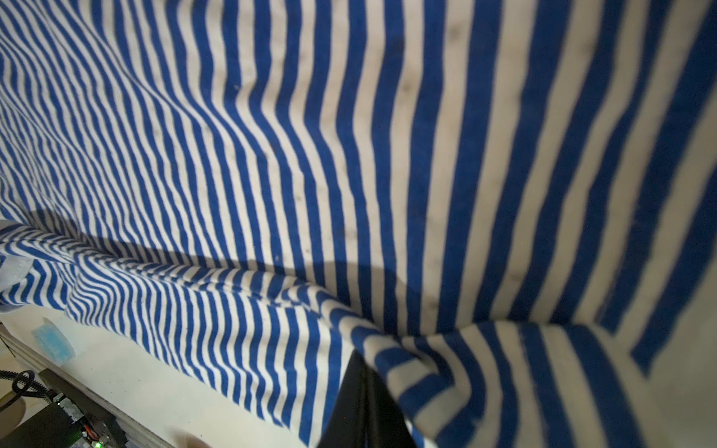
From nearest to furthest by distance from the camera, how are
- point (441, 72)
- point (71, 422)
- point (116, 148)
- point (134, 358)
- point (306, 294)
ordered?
point (441, 72) → point (306, 294) → point (116, 148) → point (134, 358) → point (71, 422)

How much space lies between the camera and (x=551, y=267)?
6.7 cm

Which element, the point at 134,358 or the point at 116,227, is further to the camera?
the point at 134,358

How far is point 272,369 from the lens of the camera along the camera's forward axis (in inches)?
4.89

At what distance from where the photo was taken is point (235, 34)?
7.0 cm

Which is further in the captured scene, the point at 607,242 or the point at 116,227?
the point at 116,227

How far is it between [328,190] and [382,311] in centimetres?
4.6

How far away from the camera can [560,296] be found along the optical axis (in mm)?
69

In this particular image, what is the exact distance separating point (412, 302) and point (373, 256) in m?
0.020

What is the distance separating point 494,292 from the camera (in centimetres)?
7.5

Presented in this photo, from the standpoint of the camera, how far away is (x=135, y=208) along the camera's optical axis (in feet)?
0.425

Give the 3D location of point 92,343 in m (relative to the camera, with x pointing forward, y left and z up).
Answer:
(0.264, 0.265, -0.111)

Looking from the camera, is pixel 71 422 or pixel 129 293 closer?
pixel 129 293

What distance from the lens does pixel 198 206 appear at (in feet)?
0.361

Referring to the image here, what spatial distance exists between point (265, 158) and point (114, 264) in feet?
0.422

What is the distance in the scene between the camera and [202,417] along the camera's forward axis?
0.689 ft

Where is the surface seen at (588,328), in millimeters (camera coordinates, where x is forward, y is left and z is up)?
(68, -63, -27)

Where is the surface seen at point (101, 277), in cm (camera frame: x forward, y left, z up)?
(16.0, 15.7, -3.0)

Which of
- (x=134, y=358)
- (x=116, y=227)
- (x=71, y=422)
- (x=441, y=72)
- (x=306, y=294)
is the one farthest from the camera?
(x=71, y=422)

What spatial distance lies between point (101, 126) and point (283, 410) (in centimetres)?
15.2

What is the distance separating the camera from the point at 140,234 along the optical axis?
13.7 cm

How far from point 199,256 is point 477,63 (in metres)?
0.133

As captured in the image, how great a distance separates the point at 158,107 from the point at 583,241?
14.3 centimetres
